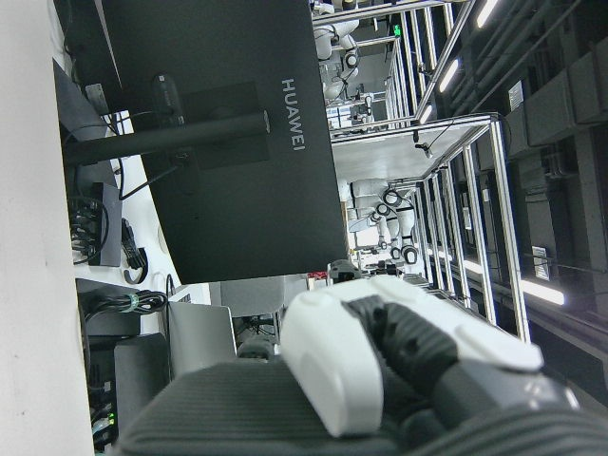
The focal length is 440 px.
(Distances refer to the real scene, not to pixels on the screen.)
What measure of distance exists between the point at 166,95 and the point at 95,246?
27.0 cm

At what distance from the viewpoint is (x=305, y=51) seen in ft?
2.156

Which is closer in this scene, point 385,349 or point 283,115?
point 385,349

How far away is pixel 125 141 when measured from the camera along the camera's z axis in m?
0.649

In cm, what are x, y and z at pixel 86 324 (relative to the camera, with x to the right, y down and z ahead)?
(-33.3, 14.2, 67.2)

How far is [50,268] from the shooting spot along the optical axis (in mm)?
521

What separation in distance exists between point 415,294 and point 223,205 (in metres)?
0.683

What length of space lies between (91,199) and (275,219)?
29.9cm

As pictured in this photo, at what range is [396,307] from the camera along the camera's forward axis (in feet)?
0.352

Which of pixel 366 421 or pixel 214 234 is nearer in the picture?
pixel 366 421

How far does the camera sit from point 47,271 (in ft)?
1.688

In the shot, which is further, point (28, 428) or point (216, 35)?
point (216, 35)

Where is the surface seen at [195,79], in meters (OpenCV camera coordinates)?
(-0.175, -0.241, 0.699)

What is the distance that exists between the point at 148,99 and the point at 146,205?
1.019 ft

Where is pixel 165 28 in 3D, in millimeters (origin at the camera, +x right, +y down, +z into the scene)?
(-217, -314, 683)

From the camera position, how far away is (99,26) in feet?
2.399

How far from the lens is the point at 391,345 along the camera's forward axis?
0.099 meters

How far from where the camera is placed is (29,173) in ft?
1.649

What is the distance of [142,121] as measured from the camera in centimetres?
76.8

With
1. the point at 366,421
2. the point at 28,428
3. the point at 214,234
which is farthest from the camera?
the point at 214,234

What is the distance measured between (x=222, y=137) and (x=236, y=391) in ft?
1.953

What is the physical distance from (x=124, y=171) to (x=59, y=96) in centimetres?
24.0

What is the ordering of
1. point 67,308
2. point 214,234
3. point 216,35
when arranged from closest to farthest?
point 67,308, point 216,35, point 214,234
